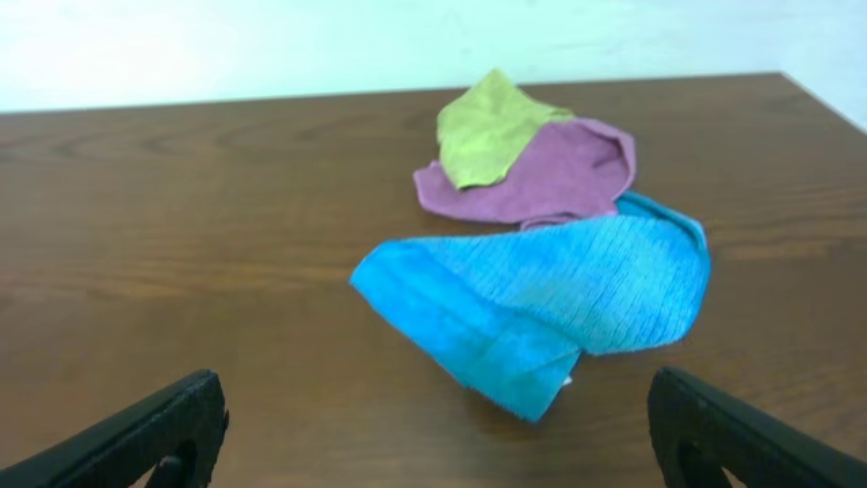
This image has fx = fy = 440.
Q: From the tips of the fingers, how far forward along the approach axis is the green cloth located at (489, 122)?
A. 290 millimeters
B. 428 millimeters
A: B
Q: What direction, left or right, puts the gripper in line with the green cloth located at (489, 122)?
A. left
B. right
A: B
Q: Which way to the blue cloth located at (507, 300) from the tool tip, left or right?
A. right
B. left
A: A
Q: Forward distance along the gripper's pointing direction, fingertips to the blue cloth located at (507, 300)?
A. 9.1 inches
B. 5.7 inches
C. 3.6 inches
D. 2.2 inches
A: A
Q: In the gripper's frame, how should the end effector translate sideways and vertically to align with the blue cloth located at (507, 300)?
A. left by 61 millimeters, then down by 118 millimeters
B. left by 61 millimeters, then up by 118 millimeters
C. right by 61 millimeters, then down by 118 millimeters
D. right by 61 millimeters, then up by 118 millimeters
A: C
